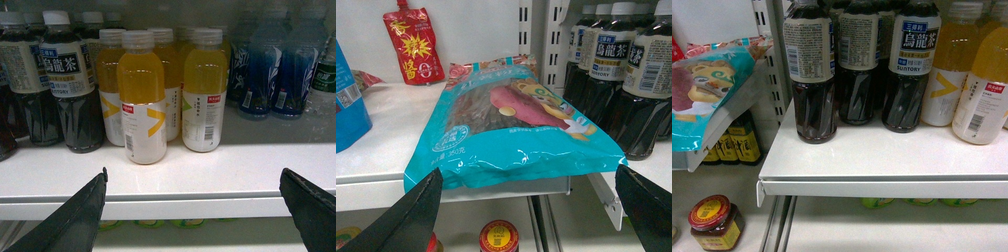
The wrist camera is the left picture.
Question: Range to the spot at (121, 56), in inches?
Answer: 12 in

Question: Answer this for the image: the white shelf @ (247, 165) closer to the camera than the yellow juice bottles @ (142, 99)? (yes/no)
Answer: no

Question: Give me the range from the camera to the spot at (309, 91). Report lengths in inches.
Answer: 18 in

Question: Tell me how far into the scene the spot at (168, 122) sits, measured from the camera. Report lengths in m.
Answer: 0.35 m

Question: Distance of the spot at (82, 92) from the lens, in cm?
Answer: 30 cm

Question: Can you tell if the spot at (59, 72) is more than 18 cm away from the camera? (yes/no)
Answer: yes

